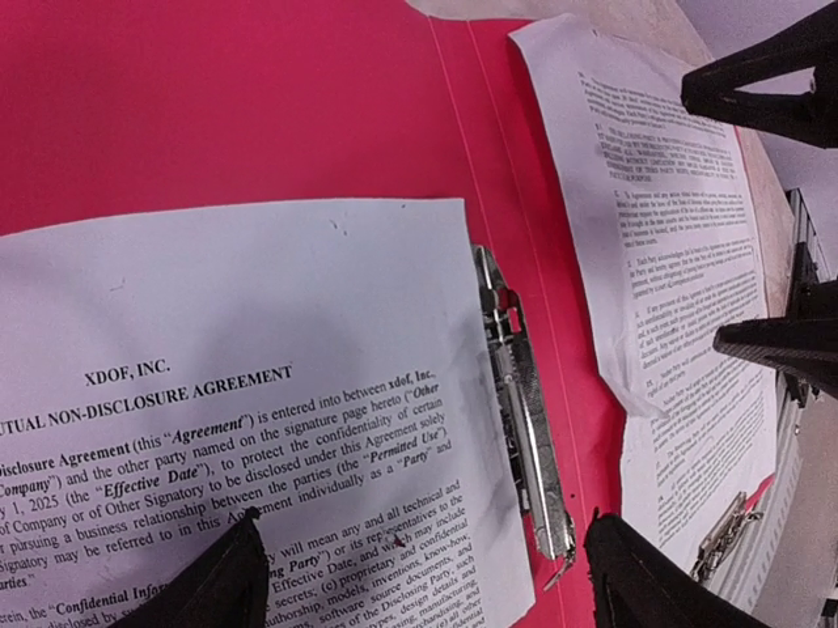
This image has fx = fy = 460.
<question>If this photo were printed and then turned round through a half circle, which side would the open red plastic folder at pixel (262, 92) be on, left or right?</question>
<answer>Right.</answer>
<question>If the open red plastic folder at pixel (262, 92) were reflected across the gripper in the camera view, which side of the gripper would it end up on, right or left?</question>
<answer>Right.</answer>
